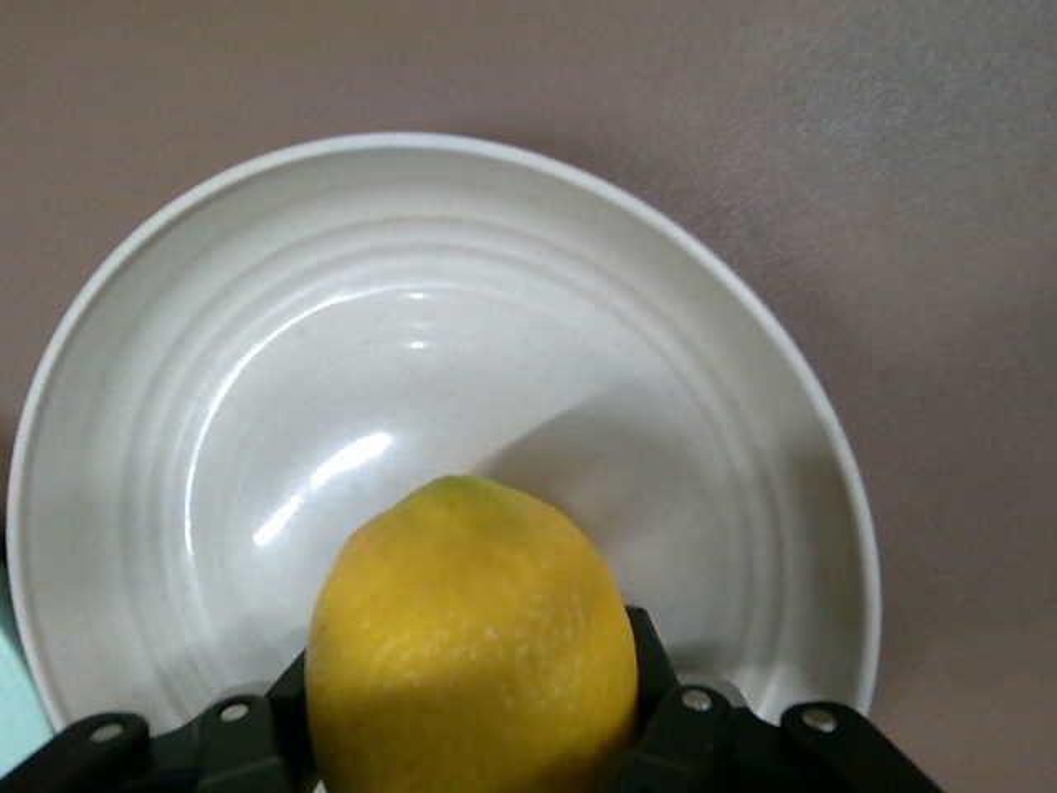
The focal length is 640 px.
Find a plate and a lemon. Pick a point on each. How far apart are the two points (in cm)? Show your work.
Plate: at (413, 331), depth ≈ 14.8 cm
Lemon: at (471, 653), depth ≈ 9.9 cm
Difference across the image ≈ 5.8 cm
Depth difference = 14.8 − 9.9 = 4.9 cm
Distance = √(difference across the image² + depth difference²) = √(5.8² + 4.9²) = 7.6 cm
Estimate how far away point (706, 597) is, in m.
0.142
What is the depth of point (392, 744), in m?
0.096
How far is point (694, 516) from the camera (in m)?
0.141
